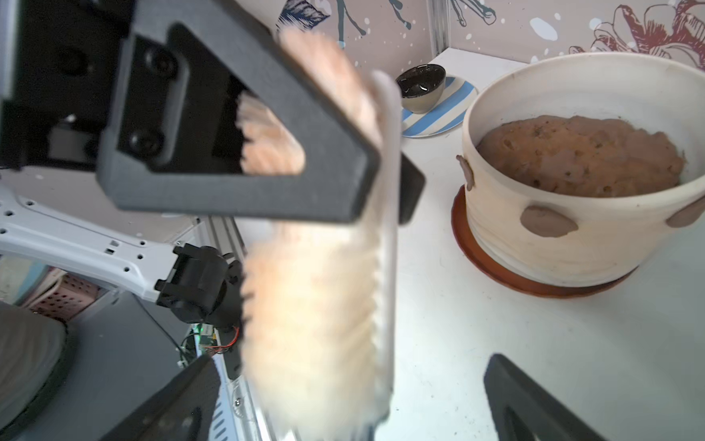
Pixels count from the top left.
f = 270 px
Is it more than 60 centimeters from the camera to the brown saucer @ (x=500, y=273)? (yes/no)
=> no
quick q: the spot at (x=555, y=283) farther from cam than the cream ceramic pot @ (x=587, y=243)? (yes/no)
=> yes
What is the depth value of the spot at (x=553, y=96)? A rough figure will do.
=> 0.33 meters
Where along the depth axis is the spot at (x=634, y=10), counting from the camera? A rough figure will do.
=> 0.44 meters
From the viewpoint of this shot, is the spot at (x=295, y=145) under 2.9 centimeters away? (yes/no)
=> no
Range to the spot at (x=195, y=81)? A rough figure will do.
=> 0.07 meters
